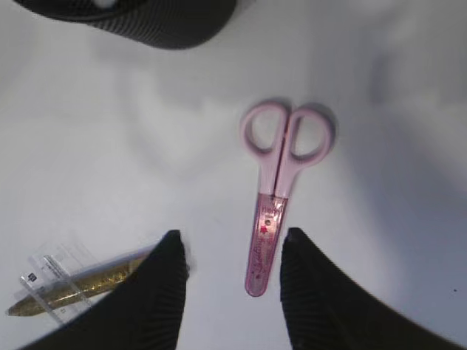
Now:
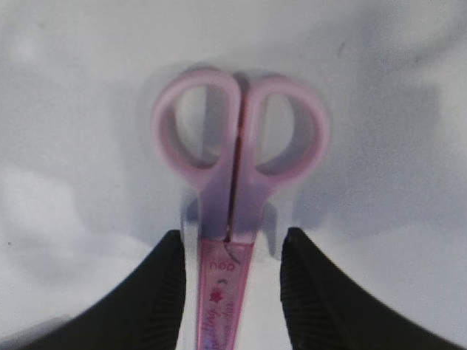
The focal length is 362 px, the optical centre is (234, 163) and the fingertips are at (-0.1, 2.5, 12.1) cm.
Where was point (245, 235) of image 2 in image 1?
[283, 193]
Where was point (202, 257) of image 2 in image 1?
[258, 203]
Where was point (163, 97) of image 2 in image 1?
[247, 116]
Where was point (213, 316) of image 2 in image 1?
[260, 242]
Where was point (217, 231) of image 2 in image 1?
[268, 189]
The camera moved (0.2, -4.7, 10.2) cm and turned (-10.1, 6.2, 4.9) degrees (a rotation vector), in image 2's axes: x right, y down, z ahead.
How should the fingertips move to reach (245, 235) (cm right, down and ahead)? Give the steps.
In image 1: (283, 193)
Lens distortion: small
Corrected for the turn = (283, 193) rotated by (10.1, -6.2, -4.9) degrees = (243, 126)
Shift in y = 126 − 235 = -109 px
Pixels from centre = 126 − 163 = -37 px
Depth = (focal length × move down − pixels from centre × move ahead) ÷ shift = (362 × (-4.7) − (-37) × 10.2) ÷ (-109) = (-1701.4 − (-377.4)) ÷ (-109) = -1324 ÷ (-109) = 12.1 cm
Right of the camera = (x − centre x) × depth ÷ focal length = (245 − 234) × 12.1 ÷ 362 = 0.4 cm
Down from the camera = (y − centre y) × depth ÷ focal length = (235 − 163) × 12.1 ÷ 362 = 2.4 cm
Offset = (right, down, depth) − fingertips = (0.4, 2.4, 12.1) − (-0.1, 2.5, 12.1) = (0.5, -0.1, 0.0) cm
Between the fingers? yes
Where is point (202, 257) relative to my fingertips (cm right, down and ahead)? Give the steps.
In image 1: (258, 203)
Lens distortion: small
Corrected for the turn = (258, 203) rotated by (10.1, -6.2, -4.9) degrees = (219, 138)
Shift in y = 138 − 257 = -119 px
Pixels from centre = 138 − 163 = -25 px
Depth = (focal length × move down − pixels from centre × move ahead) ÷ shift = (362 × (-4.7) − (-25) × 10.2) ÷ (-119) = (-1701.4 − (-255)) ÷ (-119) = -1446.4 ÷ (-119) = 12.2 cm
Right of the camera = (x − centre x) × depth ÷ focal length = (202 − 234) × 12.2 ÷ 362 = -1.1 cm
Down from the camera = (y − centre y) × depth ÷ focal length = (257 − 163) × 12.2 ÷ 362 = 3.2 cm
Offset = (right, down, depth) − fingertips = (-1.1, 3.2, 12.2) − (-0.1, 2.5, 12.1) = (-1.0, 0.7, 0.1) cm
Between the fingers? yes
